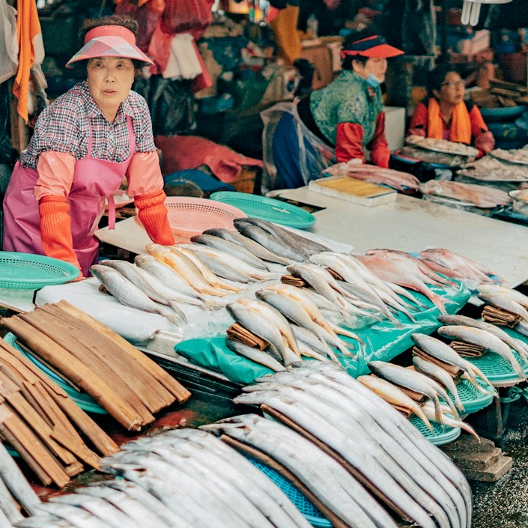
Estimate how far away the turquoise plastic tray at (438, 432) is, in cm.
462.9
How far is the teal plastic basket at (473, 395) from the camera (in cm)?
498.4
